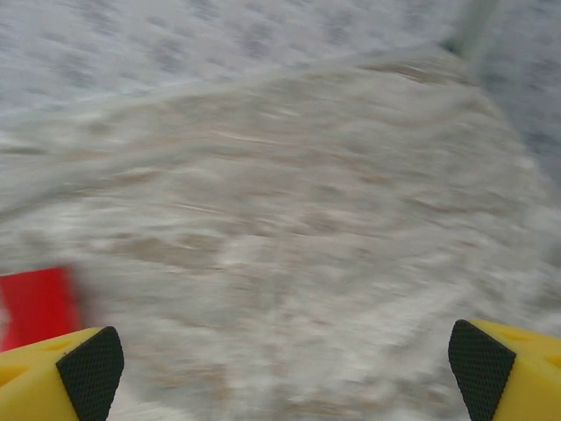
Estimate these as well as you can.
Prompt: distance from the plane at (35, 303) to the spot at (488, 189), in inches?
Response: roughly 18.3 in

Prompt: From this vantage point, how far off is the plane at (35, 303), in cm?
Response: About 29.3 cm.

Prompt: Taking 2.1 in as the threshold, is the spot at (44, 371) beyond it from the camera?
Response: Yes.

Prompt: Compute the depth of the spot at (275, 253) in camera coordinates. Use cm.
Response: Roughly 34.5 cm from the viewpoint.

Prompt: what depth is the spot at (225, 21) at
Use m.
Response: Close to 0.410 m.

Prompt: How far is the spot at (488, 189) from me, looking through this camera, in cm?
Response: The spot at (488, 189) sits about 38.1 cm away.

